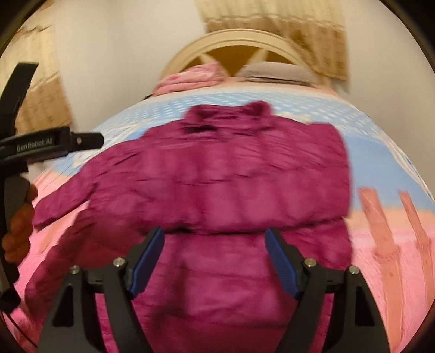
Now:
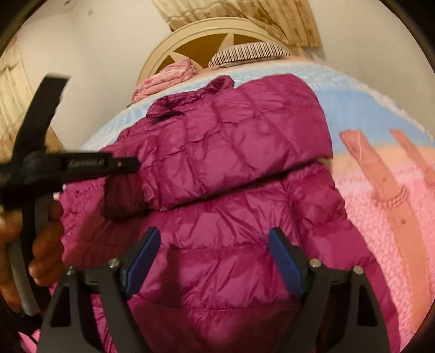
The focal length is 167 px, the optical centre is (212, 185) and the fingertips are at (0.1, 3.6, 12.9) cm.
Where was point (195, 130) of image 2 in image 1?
[240, 162]
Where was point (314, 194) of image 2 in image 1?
[333, 242]
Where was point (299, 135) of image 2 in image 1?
[330, 195]
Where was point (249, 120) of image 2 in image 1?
[293, 170]
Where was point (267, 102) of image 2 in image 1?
[309, 154]
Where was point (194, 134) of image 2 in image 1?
[239, 166]
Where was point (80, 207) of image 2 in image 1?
[101, 206]
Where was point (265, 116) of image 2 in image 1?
[307, 170]
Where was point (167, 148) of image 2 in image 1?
[209, 172]
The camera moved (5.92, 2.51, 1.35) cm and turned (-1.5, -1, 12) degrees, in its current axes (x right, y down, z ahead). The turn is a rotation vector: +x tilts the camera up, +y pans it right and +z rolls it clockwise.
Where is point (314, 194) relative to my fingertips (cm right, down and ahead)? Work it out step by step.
Same point in image 1: (333, 242)
Lens distortion: too large to triangulate
Depth ~ 11.1 cm
Right of the camera ~ 7.9 cm
Down from the camera ~ 0.7 cm
Offset = (right, down, depth) - fingertips = (7.9, 0.7, 11.1) - (0.1, 3.6, 12.9) = (7.8, -2.9, -1.8) cm
Between the fingers? no
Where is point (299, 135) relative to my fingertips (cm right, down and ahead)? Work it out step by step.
Same point in image 1: (330, 195)
Lens distortion: too large to triangulate
Depth ~ 14.3 cm
Right of the camera ~ 8.6 cm
Down from the camera ~ -4.9 cm
Offset = (right, down, depth) - fingertips = (8.6, -4.9, 14.3) - (0.1, 3.6, 12.9) = (8.5, -8.5, 1.4) cm
Between the fingers? no
